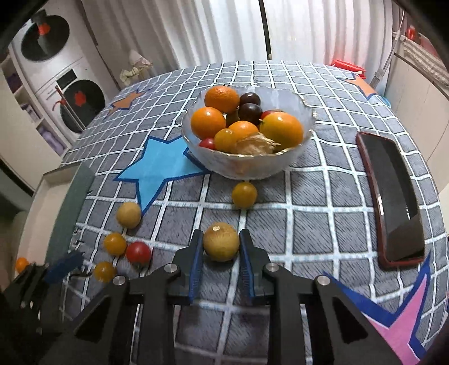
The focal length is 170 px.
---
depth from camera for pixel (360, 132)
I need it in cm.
15.4
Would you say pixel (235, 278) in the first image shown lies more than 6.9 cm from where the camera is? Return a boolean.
True
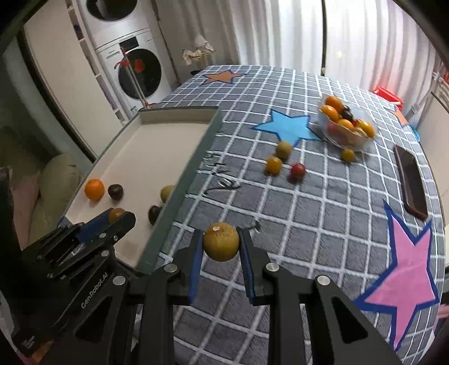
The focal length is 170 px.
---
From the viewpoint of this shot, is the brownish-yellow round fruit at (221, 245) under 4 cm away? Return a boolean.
False
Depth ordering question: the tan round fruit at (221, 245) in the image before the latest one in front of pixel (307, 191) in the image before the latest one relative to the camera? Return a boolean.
True
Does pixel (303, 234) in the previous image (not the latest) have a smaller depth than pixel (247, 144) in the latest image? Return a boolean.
True
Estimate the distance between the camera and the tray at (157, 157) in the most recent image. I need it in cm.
28.4
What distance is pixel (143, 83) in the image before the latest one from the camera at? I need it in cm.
43.3
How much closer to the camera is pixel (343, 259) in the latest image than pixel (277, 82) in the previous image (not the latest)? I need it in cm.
11.8
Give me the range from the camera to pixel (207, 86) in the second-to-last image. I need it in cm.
29.6
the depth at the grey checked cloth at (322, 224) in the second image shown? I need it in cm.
17.6
